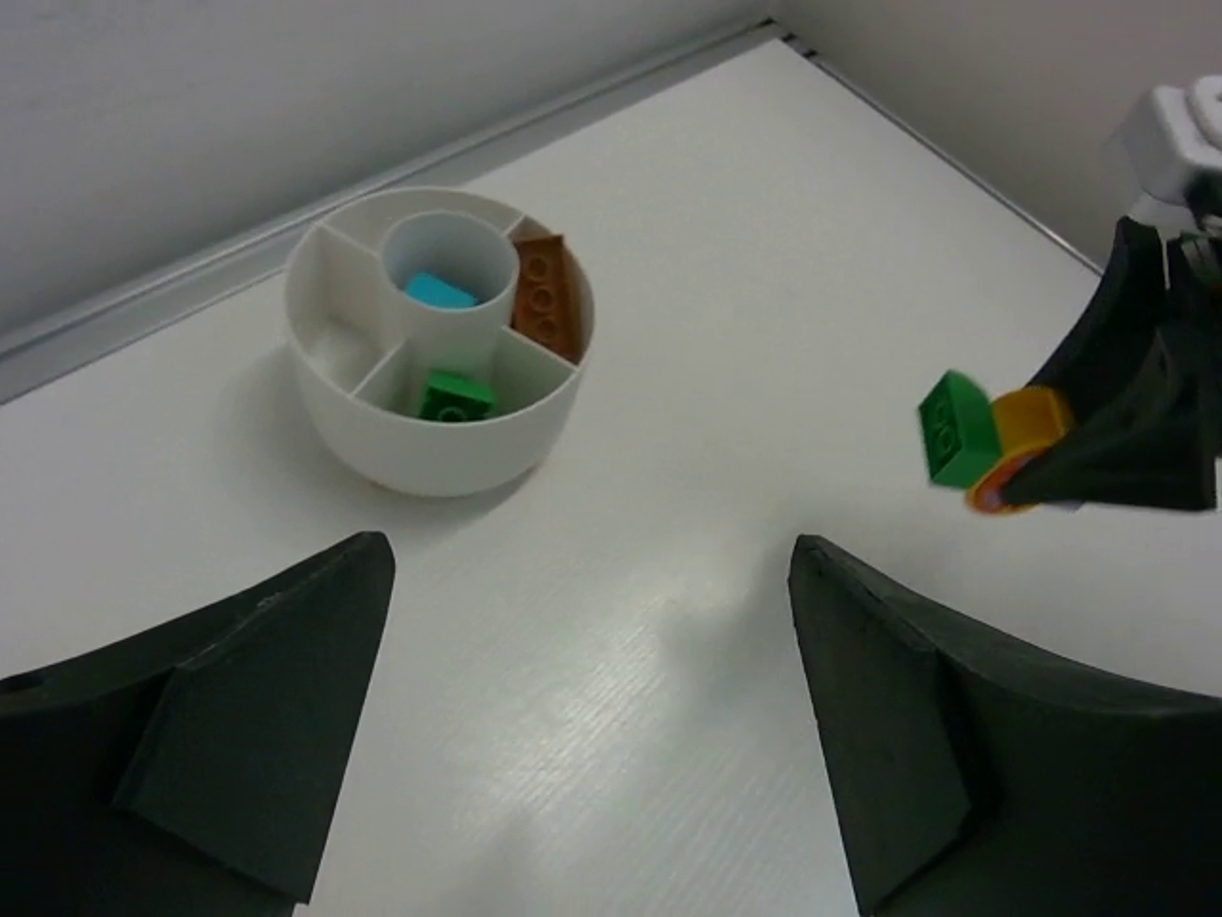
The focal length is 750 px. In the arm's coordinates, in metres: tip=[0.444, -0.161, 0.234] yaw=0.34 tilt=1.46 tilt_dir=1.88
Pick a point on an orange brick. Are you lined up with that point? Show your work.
Orange brick: pixel (545, 289)
Going straight down, the gripper lands at: (497, 772)
Offset right in the picture ≈ 0.000 m
Offset up in the picture ≈ 0.219 m
Picture right, in the arm's axes = (cos(yaw), sin(yaw)) = (cos(0.34), sin(0.34)) = (0.943, 0.333)
Picture up, in the arm's axes = (-sin(yaw), cos(yaw)) = (-0.333, 0.943)
Move = offset right × picture right + offset up × picture up = 0.000 × (0.943, 0.333) + 0.219 × (-0.333, 0.943) = (-0.073, 0.207) m
Target = tip + move = (0.444, -0.161) + (-0.073, 0.207) = (0.371, 0.046) m
Distance to move = √((-0.073)² + 0.207²) = 0.219 m
Lined up (within 0.02 m)? 0.219 ≥ 0.02, so no
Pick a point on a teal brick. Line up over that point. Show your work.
Teal brick: pixel (440, 289)
Going straight down, the gripper lands at: (497, 772)
Offset right in the picture ≈ -0.051 m
Offset up in the picture ≈ 0.200 m
Picture right, in the arm's axes = (cos(yaw), sin(yaw)) = (cos(0.34), sin(0.34)) = (0.943, 0.333)
Picture up, in the arm's axes = (-sin(yaw), cos(yaw)) = (-0.333, 0.943)
Move = offset right × picture right + offset up × picture up = -0.051 × (0.943, 0.333) + 0.200 × (-0.333, 0.943) = (-0.115, 0.172) m
Target = tip + move = (0.444, -0.161) + (-0.115, 0.172) = (0.329, 0.011) m
Distance to move = √((-0.115)² + 0.172²) = 0.207 m
Already lined up (within 0.02 m)? 0.207 ≥ 0.02, so no
